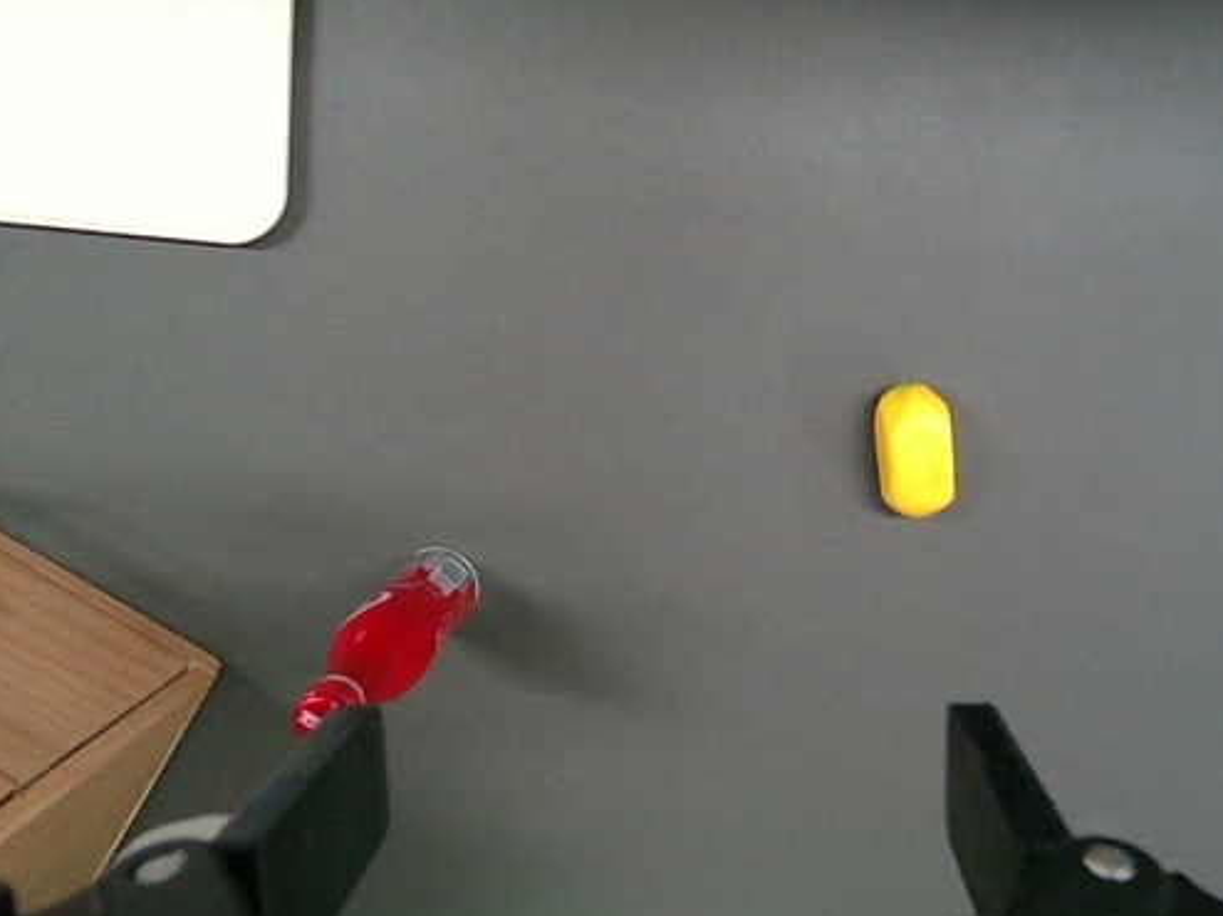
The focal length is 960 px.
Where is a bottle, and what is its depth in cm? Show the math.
Pixel: (387, 642)
Edges: (351, 616), (418, 682)
Size in pixels = sqrt((418 - 351)^2 + (682 - 616)^2) = 94 px
True size ≈ 5.0 cm
Distance = focal length * true size / size in pixels = 960 * 5.0 / 94 = 51.1 cm
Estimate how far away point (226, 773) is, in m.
0.643
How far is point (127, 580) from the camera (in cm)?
62.3
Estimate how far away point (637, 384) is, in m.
0.601
